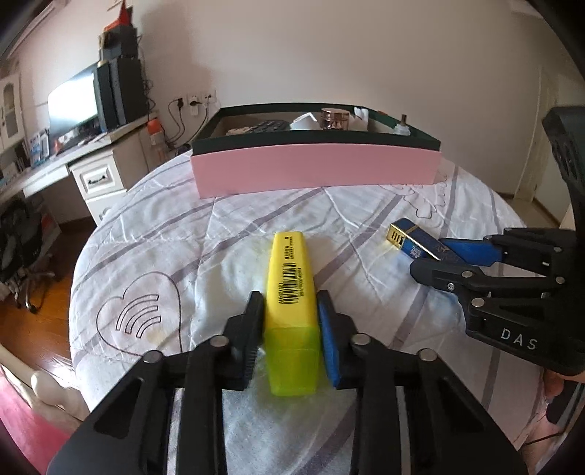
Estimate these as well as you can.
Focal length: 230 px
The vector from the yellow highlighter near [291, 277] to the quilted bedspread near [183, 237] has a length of 95 mm.
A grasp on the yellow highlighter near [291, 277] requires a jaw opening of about 24 mm.
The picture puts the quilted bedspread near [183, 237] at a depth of 160 mm.
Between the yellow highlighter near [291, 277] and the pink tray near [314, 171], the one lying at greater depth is the pink tray.
